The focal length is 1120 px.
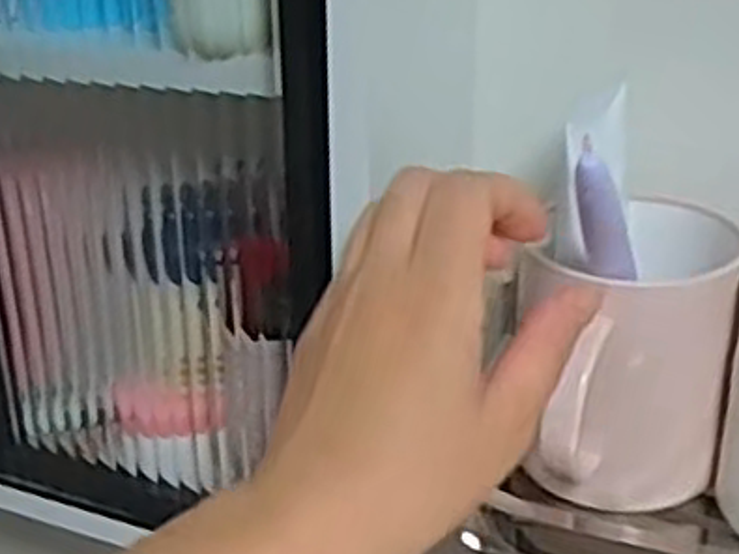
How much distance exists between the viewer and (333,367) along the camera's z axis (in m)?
0.336

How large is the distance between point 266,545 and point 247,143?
0.250 metres

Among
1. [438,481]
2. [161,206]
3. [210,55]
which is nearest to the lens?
[438,481]

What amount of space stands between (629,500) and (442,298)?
0.167 m

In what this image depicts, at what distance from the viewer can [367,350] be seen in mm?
331

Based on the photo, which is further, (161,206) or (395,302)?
(161,206)

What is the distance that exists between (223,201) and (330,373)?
0.215 meters

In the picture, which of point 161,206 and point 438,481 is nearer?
point 438,481

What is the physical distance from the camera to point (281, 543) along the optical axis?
1.027ft

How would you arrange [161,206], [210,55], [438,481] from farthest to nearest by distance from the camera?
[161,206], [210,55], [438,481]

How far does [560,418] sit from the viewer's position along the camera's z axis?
1.311 feet

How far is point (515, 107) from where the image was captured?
496mm

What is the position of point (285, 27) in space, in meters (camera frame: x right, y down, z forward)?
(-0.030, -0.087, 0.396)

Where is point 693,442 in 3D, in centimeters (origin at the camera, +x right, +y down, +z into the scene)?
(11.7, 6.2, 44.2)

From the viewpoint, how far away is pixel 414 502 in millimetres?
317

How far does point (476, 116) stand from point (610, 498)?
167 mm

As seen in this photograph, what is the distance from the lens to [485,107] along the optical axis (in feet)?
1.631

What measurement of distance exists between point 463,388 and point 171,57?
0.176 meters

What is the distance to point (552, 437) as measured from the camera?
0.403 m

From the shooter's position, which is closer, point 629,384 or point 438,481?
point 438,481

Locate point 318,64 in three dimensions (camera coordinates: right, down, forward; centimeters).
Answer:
(-1.8, -7.3, 39.3)

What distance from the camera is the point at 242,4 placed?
404 millimetres

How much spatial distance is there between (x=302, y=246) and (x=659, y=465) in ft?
0.515
